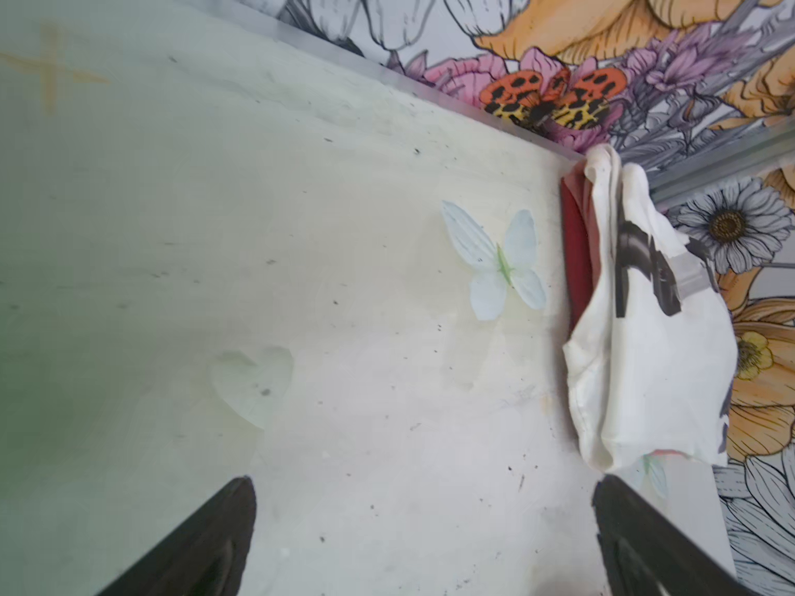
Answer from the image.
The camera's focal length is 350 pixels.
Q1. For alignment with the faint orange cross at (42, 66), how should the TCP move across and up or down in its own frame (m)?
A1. Move the gripper 0.143 m to the left and 0.102 m up.

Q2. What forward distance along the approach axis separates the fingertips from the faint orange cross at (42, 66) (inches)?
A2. Around 3.7 in to go.

